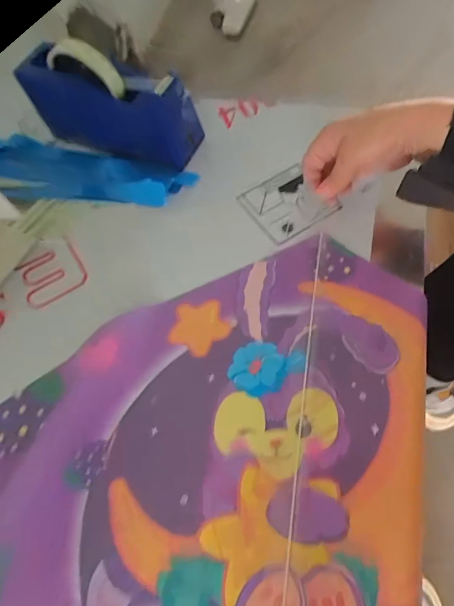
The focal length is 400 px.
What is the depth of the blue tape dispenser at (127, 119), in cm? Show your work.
Opposite edges: (15, 77), (203, 128)
True size ~ 23.5 cm
Size in pixels = sqrt((203 - 15)**2 + (128 - 77)**2) = 195 px
Distance from the camera = focal length * true size / size in pixels = 400 * 23.5 / 195 = 48.2 cm
